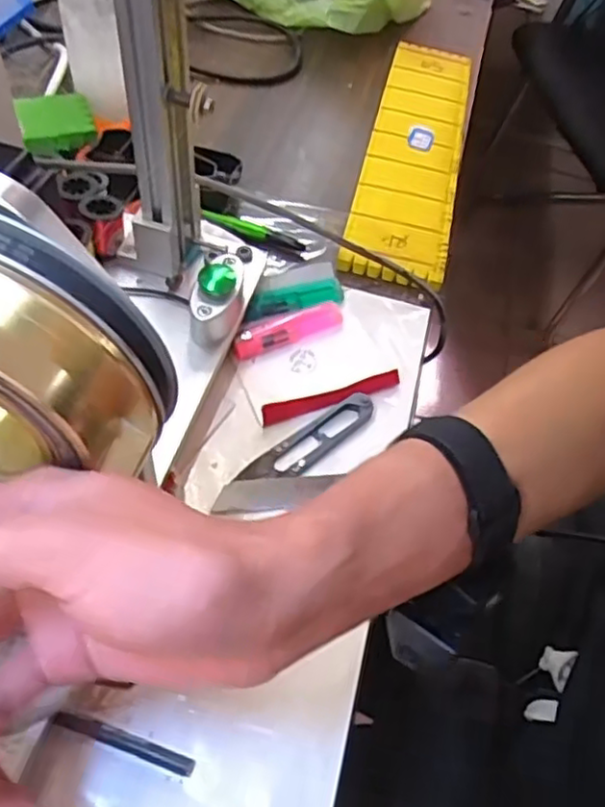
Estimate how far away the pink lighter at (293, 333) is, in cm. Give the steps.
Edge pixels: (233, 348), (341, 310)
Actual size ≈ 7.8 cm
Apparent size = √((341 - 233)² + (348 - 310)²) = 114 px
Focal length ≈ 670 px
Depth = focal length · actual size / apparent size = 670 · 7.8 / 114 = 45.8 cm
